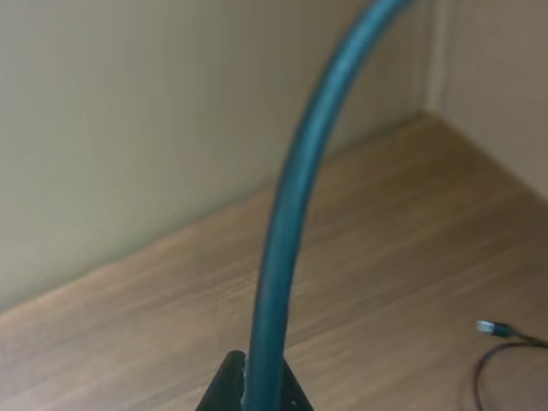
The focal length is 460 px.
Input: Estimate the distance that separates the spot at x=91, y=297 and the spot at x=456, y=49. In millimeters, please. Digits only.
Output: 612
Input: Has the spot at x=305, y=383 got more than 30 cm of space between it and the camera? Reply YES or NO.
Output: YES
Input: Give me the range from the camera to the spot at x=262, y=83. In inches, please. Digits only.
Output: 23.2
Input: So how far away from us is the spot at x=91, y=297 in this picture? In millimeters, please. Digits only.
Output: 624
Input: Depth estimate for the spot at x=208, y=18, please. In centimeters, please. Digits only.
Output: 50.4
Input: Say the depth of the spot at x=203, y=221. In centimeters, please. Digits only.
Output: 67.9
